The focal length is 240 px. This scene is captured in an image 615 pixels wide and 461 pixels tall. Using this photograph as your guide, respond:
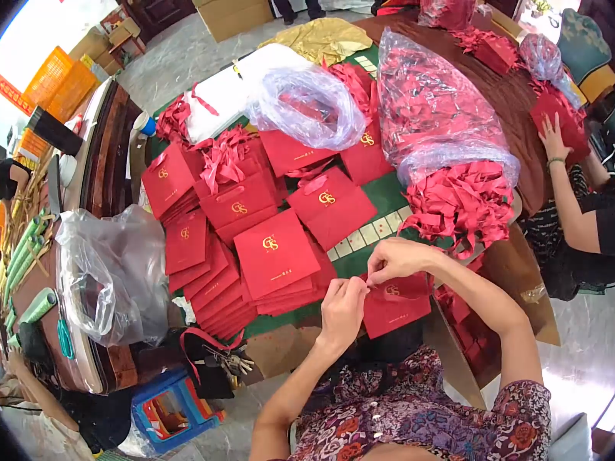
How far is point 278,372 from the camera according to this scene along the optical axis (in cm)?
45.6

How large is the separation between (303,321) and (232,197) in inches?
11.59

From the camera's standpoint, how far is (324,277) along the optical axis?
45.4 cm

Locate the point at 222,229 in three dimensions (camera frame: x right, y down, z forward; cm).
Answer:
(-18.0, -0.1, 48.3)

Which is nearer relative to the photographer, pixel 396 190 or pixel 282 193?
pixel 396 190

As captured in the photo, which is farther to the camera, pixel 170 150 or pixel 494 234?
pixel 170 150

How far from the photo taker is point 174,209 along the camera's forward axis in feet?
1.651

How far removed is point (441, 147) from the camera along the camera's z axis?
0.377 metres

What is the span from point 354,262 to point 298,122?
30.5cm

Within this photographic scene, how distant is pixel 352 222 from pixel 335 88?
284 millimetres

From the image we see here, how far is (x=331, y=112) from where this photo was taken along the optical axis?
18.70 inches

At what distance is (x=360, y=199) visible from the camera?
0.497 metres

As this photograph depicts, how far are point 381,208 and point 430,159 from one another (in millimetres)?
154

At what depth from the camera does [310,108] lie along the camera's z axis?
18.00 inches

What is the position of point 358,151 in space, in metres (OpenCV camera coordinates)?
(0.111, -0.173, 0.491)

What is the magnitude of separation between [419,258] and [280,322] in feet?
1.017

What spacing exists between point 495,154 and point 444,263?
258 millimetres

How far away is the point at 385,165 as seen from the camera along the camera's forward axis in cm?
49.9

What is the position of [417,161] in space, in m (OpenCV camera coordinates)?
(0.204, -0.129, 0.395)

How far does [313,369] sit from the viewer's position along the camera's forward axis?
34.4cm
